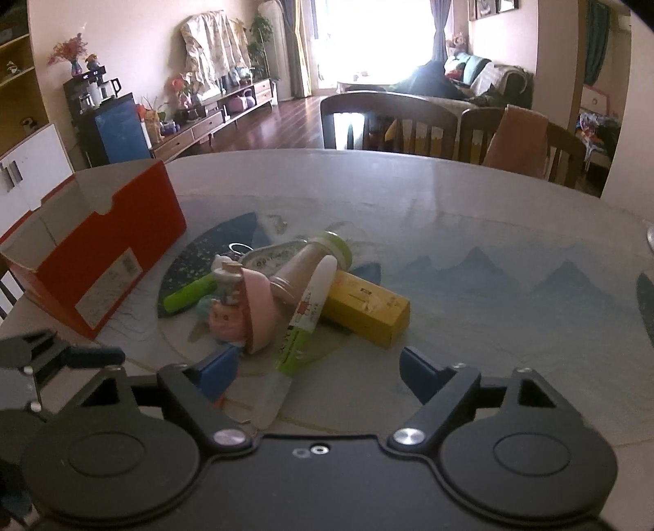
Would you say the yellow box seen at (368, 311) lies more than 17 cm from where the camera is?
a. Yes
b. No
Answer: a. Yes
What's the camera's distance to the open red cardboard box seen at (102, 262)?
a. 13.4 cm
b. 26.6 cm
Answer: b. 26.6 cm
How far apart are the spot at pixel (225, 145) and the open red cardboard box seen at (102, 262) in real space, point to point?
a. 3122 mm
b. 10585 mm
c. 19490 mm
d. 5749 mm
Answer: a. 3122 mm
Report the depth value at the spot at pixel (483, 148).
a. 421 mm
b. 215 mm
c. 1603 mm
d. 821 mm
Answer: d. 821 mm
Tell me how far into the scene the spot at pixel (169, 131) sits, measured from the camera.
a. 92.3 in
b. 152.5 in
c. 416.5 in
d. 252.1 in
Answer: a. 92.3 in
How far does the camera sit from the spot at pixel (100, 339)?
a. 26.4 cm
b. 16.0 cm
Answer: a. 26.4 cm
